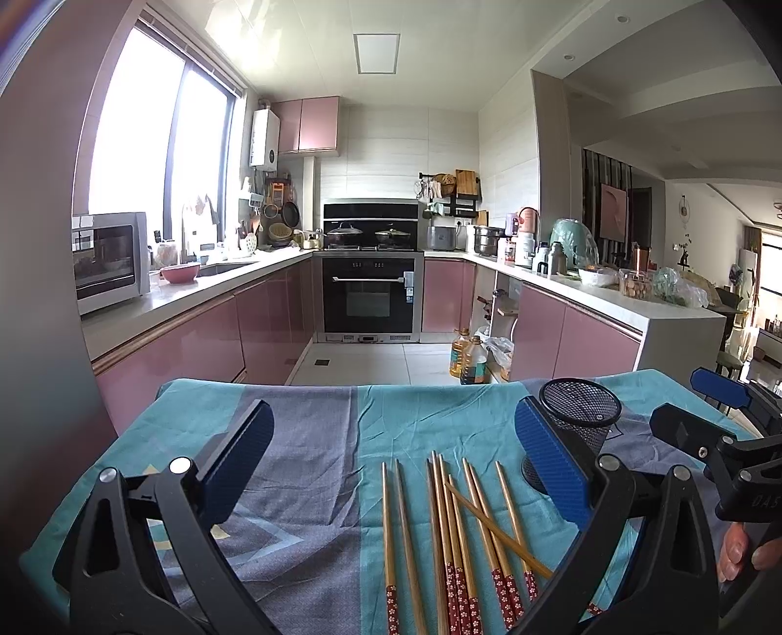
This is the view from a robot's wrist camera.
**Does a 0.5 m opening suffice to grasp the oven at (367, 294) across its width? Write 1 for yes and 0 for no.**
0

